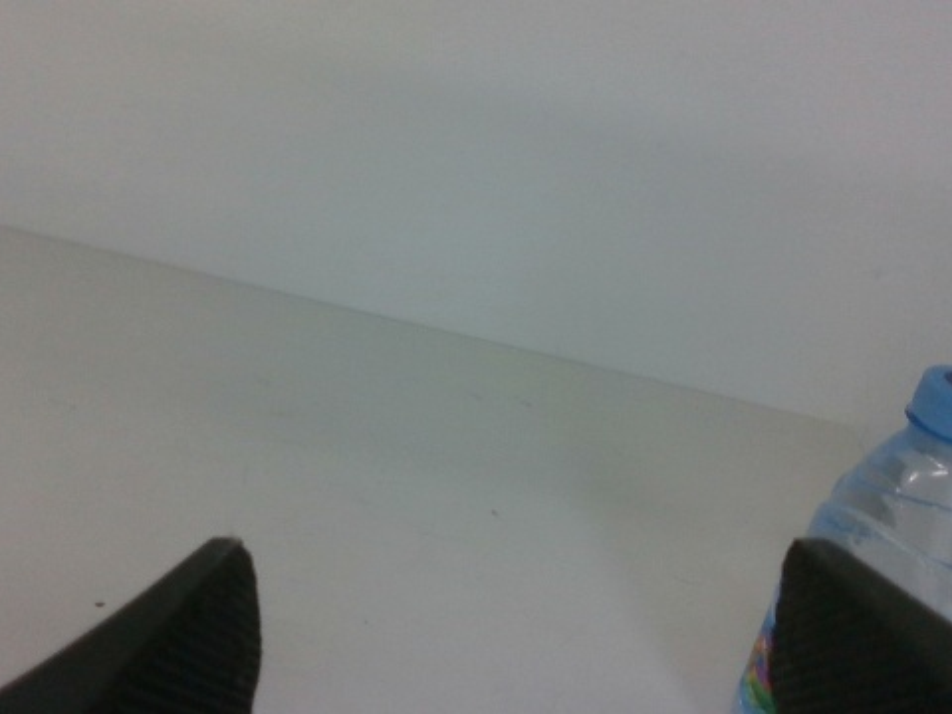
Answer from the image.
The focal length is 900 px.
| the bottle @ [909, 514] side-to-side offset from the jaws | right by 12.4 cm |
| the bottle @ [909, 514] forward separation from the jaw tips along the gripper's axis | 13.9 cm |
